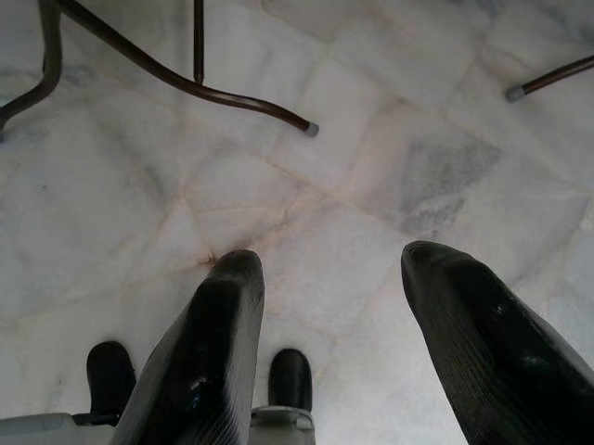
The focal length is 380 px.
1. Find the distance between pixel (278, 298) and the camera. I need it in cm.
About 67.5 centimeters.
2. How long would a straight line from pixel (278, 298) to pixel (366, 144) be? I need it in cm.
About 35.1 centimeters.
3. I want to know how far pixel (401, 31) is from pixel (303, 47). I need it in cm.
About 23.2 centimeters.
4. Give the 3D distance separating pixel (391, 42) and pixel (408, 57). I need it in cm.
About 5.4 centimeters.
